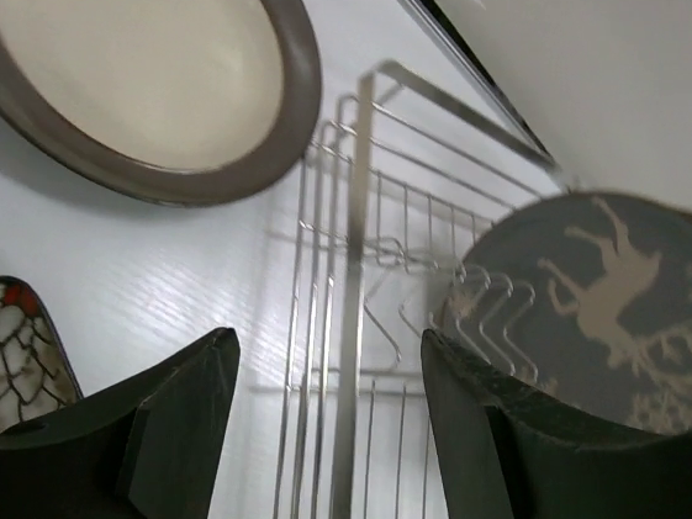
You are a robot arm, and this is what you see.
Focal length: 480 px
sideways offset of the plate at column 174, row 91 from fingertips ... 10.4 centimeters left
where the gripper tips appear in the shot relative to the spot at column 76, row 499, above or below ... above
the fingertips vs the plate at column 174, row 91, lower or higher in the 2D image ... lower
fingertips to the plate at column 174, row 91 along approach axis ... 20.9 centimeters
